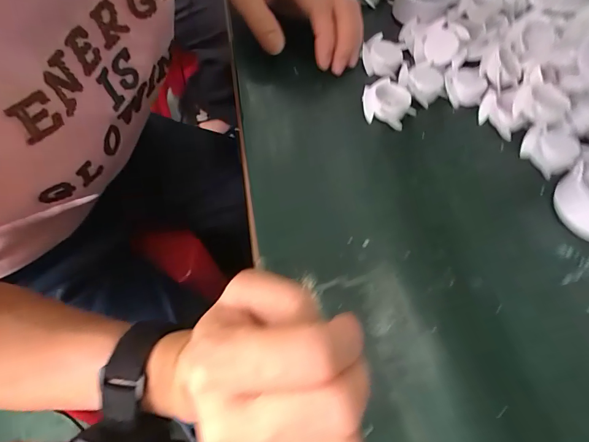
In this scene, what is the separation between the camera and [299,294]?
0.494 ft

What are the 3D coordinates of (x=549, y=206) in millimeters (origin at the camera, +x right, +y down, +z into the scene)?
(169, -10, 233)

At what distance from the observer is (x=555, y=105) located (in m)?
0.246

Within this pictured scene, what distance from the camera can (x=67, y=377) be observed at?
192 mm

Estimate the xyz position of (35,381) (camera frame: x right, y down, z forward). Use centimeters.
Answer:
(-14.2, 8.8, 19.3)

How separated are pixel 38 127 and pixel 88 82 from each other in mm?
48

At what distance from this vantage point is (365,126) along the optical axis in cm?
26.6

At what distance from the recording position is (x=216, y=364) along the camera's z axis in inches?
5.05

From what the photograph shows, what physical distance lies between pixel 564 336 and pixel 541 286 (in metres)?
0.030

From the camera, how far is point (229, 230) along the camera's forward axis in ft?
1.761

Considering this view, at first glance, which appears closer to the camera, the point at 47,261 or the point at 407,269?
the point at 407,269

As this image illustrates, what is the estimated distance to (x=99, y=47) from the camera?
221 mm

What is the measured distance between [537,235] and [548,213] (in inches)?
0.76

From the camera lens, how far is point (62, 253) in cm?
37.5

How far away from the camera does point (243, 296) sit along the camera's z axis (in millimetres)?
162

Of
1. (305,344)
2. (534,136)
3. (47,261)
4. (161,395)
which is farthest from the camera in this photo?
(47,261)

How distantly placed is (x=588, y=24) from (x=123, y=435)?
43.3 centimetres

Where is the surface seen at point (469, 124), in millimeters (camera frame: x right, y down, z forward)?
(136, -75, 274)

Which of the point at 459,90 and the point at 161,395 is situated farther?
the point at 459,90

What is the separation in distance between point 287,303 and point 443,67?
9.80 inches

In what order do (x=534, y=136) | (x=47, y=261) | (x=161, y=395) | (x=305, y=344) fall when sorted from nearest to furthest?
(x=305, y=344)
(x=161, y=395)
(x=534, y=136)
(x=47, y=261)

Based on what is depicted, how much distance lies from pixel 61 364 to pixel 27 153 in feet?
0.385

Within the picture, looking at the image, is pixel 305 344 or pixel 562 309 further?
pixel 562 309
